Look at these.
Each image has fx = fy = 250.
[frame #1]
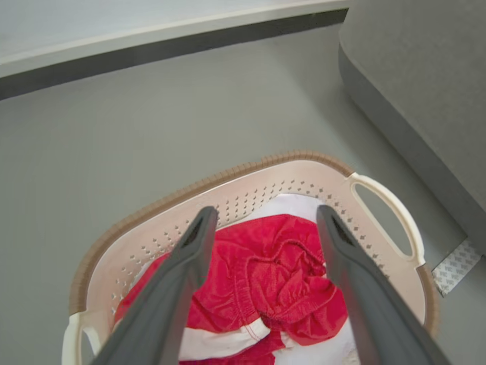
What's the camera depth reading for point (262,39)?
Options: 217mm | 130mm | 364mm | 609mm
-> 609mm
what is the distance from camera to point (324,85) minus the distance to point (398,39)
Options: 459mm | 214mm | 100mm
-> 214mm
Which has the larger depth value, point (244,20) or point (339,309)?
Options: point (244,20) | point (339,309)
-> point (244,20)
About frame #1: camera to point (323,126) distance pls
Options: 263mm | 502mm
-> 502mm
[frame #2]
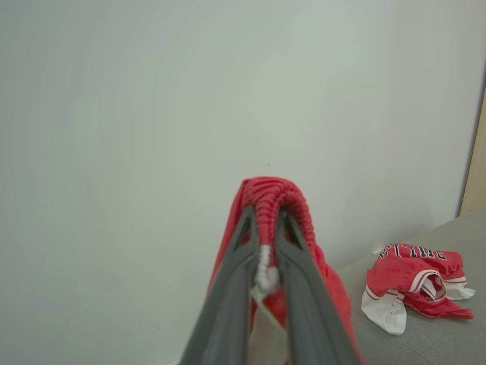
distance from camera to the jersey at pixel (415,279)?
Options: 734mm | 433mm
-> 433mm
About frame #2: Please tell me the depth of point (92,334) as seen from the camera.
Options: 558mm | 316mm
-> 558mm
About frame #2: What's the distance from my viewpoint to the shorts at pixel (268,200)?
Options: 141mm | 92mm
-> 92mm
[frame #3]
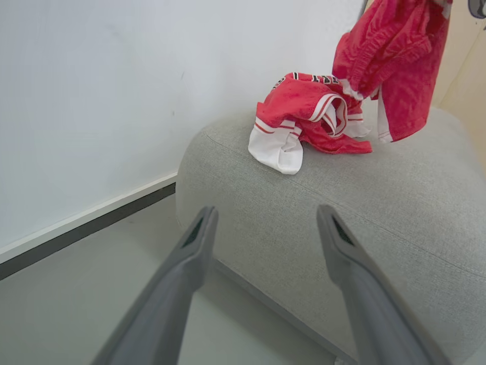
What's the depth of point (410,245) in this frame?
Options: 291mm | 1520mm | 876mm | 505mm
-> 291mm
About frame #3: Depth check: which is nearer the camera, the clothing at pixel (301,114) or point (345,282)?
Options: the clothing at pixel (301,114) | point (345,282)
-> point (345,282)
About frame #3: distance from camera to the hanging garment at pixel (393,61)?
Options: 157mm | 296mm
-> 296mm
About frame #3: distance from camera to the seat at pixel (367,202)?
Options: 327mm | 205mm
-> 327mm
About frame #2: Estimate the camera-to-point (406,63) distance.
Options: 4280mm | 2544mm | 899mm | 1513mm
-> 899mm
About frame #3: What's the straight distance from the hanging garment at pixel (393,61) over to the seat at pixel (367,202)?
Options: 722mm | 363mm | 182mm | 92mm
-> 182mm
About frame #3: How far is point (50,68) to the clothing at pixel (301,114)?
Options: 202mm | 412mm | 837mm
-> 412mm
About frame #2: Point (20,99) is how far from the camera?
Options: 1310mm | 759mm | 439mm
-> 439mm
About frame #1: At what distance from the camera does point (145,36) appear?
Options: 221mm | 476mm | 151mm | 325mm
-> 476mm
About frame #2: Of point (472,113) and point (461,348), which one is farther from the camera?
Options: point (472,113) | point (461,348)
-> point (472,113)
